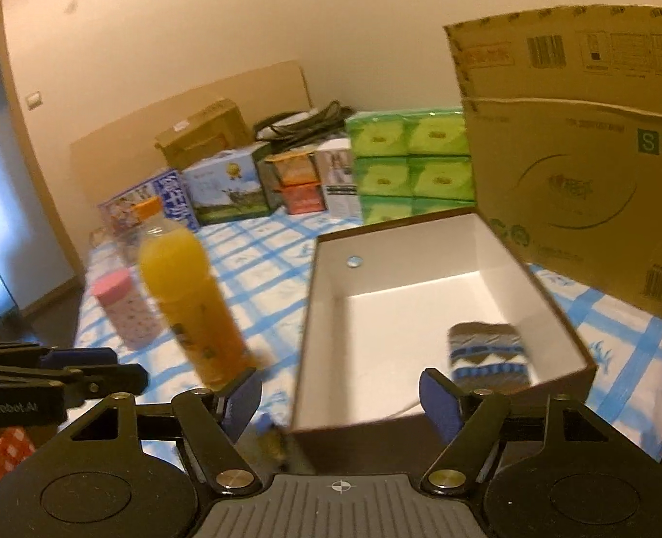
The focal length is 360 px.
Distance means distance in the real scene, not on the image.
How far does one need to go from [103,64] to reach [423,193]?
5.848 feet

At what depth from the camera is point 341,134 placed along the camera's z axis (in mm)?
1564

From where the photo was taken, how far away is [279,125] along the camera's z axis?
1.604 metres

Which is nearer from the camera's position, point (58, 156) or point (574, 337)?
point (574, 337)

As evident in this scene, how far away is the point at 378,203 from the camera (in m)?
0.756

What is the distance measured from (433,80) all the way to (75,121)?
171.1 centimetres

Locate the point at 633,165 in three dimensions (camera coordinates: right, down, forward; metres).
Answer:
(0.360, -0.130, 0.306)

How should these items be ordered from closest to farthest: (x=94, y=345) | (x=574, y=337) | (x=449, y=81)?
(x=574, y=337)
(x=94, y=345)
(x=449, y=81)

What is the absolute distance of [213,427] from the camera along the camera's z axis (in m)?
0.074

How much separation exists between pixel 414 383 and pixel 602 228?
1.089 ft

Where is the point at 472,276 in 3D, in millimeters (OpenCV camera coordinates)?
(227, 10, 552)

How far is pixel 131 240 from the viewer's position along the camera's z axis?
3.301 feet

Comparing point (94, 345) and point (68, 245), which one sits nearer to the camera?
point (94, 345)

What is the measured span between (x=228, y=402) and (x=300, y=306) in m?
0.516

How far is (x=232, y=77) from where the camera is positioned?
1716 millimetres

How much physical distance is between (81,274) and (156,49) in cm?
128.1

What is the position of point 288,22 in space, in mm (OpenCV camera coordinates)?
(-249, -1416, 1719)

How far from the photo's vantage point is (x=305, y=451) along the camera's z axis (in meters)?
0.256

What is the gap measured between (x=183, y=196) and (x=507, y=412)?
3.779ft

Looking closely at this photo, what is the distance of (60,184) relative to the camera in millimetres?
1469

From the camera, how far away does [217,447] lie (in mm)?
66

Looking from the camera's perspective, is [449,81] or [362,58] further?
[362,58]

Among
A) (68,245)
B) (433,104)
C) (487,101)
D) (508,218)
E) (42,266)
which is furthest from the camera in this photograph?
(42,266)
